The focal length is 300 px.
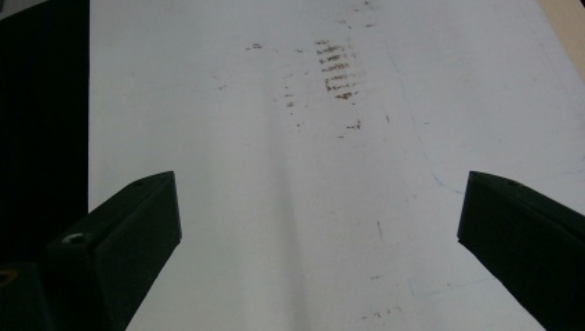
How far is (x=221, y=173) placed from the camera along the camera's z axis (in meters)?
0.264

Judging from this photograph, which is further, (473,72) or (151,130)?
(473,72)

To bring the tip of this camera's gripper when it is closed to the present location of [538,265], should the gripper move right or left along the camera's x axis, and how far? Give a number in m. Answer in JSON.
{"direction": "right", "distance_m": 0.049}

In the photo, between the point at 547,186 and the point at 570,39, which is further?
the point at 570,39

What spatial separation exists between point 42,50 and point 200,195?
336 millimetres

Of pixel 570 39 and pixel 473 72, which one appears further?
pixel 570 39

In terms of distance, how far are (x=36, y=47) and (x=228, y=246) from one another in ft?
1.278

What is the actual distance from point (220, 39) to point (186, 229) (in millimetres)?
192

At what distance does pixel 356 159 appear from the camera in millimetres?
277

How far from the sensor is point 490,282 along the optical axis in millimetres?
251

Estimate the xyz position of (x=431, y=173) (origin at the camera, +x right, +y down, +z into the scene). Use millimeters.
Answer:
(129, 7, 278)

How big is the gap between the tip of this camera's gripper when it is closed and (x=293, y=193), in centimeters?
15.2

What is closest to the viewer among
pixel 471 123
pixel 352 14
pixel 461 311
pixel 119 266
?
pixel 119 266

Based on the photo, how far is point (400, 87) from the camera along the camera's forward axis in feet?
0.997

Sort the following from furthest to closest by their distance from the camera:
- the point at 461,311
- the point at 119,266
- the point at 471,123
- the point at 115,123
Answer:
the point at 471,123
the point at 115,123
the point at 461,311
the point at 119,266

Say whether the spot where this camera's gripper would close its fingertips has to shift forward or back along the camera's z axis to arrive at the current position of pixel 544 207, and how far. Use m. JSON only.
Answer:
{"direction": "back", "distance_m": 0.041}

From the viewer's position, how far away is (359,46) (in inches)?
12.43

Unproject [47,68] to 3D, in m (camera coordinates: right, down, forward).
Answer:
(-0.317, -0.126, 0.387)

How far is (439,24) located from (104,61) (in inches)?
13.97

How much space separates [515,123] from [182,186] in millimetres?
328

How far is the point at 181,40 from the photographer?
303 mm

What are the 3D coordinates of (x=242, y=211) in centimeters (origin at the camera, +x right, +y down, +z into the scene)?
(-4.2, 4.0, 25.5)

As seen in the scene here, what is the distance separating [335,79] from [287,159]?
0.098 meters

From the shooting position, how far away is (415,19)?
0.332 meters

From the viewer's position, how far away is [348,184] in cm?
26.9

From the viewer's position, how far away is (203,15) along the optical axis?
0.314m

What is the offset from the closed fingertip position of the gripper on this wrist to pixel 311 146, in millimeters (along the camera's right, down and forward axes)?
(9, -23, 165)
